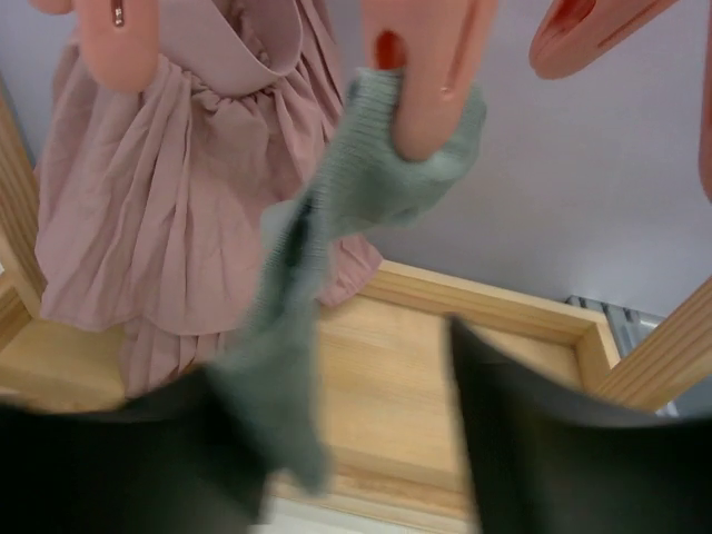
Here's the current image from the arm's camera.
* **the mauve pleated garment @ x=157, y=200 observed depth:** 28 cm
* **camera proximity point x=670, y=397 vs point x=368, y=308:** point x=670, y=397
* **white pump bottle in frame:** no
